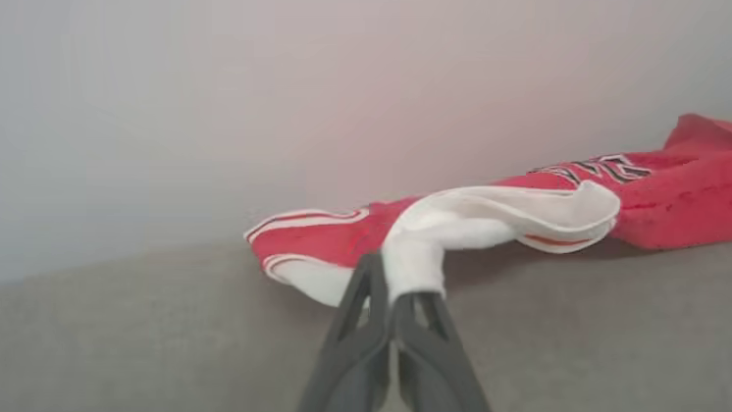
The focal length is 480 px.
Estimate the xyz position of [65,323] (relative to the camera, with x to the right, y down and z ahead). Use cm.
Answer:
(-16.0, 6.3, 26.5)

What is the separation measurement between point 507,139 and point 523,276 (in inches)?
10.60

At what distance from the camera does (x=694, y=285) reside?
0.26 m

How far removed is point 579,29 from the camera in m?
0.44

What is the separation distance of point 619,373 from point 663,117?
421 millimetres

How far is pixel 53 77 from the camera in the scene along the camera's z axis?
15.19 inches

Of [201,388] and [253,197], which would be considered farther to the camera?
[253,197]

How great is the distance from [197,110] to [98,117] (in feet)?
0.26

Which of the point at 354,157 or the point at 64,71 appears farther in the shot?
the point at 354,157

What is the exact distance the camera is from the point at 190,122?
430 mm

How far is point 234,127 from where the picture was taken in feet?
1.45

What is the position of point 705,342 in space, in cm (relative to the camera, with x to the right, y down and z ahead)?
(17.2, 6.9, 22.6)

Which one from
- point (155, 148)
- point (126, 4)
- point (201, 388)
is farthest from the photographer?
point (155, 148)

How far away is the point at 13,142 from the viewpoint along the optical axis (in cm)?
41.5

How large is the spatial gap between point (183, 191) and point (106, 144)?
77 millimetres

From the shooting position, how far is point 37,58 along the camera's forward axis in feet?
1.23

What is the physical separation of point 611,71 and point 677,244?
0.26 metres

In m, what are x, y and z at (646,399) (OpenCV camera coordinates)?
(0.128, 0.088, 0.205)

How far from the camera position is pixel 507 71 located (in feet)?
1.48

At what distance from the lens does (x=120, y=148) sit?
1.427ft

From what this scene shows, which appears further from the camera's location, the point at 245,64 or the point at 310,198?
the point at 310,198

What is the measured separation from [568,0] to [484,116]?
0.13 meters

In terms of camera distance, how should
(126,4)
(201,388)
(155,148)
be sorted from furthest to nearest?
(155,148) → (126,4) → (201,388)
